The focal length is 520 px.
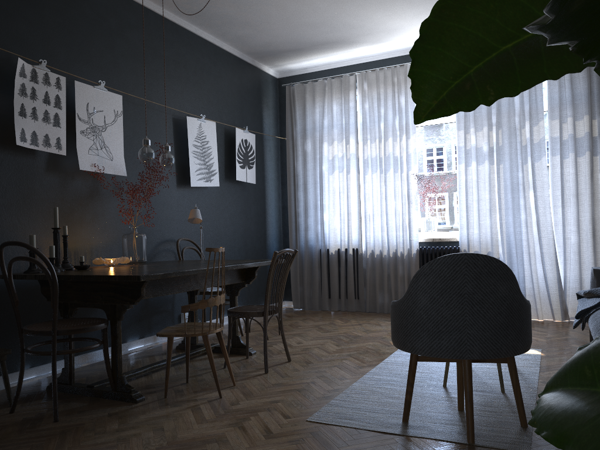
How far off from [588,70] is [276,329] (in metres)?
3.91

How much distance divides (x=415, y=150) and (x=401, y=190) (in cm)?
46

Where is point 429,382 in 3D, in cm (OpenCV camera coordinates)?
(77, 89, 309)

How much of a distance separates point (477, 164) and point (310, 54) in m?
2.28

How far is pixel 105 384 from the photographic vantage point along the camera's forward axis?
3.11 meters

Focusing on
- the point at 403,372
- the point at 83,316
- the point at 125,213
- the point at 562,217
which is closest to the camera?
the point at 403,372

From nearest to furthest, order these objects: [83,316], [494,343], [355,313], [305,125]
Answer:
[494,343] < [83,316] < [355,313] < [305,125]

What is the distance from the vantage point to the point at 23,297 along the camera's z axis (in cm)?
342

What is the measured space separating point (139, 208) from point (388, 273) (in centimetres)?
301

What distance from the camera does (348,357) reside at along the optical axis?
3829 millimetres

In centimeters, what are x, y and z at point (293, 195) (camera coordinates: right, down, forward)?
(-8, -47, 642)

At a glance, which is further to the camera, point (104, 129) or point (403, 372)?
point (104, 129)

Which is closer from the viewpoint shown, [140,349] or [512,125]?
[140,349]

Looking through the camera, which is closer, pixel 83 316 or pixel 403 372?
pixel 403 372

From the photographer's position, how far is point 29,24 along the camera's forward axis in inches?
139

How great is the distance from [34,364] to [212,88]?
3.19 meters

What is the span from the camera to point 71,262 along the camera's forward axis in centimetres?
377

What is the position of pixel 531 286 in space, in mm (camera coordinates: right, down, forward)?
(2310, 529, 5192)

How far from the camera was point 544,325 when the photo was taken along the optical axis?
4860mm

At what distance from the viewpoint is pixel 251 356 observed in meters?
3.94

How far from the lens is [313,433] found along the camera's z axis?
2.37 meters

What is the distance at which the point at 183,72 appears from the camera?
4980 mm

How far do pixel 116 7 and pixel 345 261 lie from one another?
3.53 m
